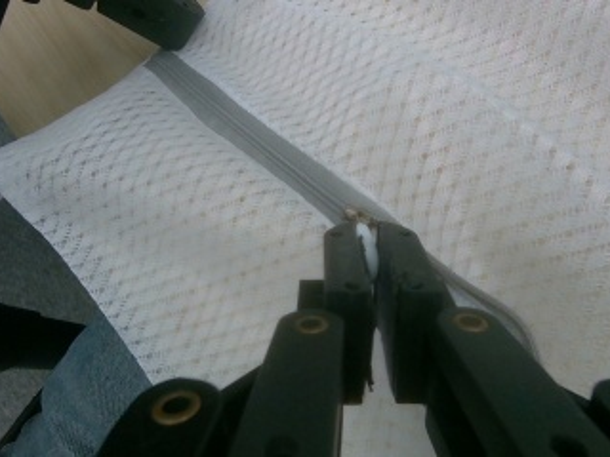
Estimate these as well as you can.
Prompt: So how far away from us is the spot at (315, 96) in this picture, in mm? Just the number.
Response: 174

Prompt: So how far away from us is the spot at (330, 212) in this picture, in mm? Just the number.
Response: 160

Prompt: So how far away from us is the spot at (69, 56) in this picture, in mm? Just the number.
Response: 230

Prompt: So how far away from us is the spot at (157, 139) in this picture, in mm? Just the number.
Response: 182

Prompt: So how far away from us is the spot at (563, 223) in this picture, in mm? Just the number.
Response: 133

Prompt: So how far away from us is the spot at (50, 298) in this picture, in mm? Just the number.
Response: 986

